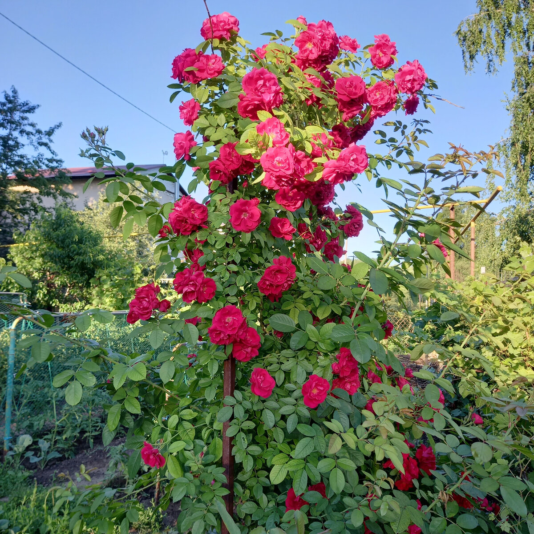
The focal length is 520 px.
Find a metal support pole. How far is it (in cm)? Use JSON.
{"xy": [10, 383], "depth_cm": 414.5}
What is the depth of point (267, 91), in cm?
219.1
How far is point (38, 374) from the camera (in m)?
4.918
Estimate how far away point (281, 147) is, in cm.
214.0
